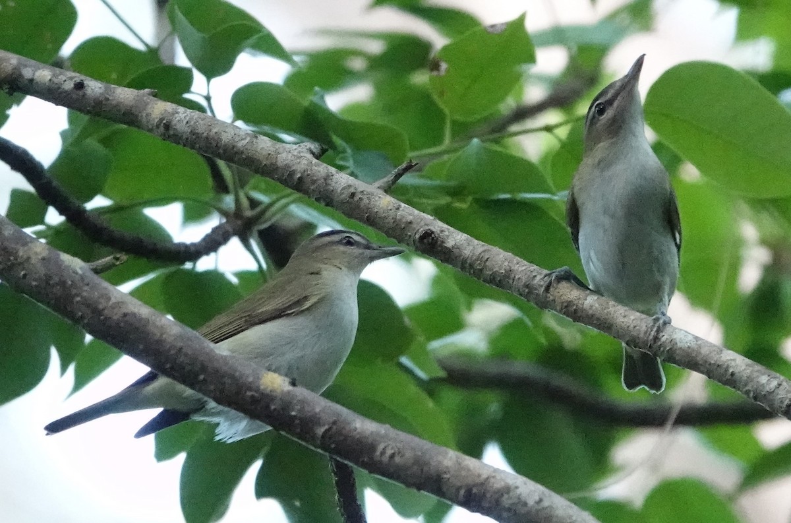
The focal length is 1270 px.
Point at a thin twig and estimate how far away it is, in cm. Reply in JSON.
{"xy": [590, 397], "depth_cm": 51.5}
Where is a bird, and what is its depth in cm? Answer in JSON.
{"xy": [265, 338], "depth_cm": 42.9}
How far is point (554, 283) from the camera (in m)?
0.359
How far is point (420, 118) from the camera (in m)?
0.504
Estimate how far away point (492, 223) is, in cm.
42.1
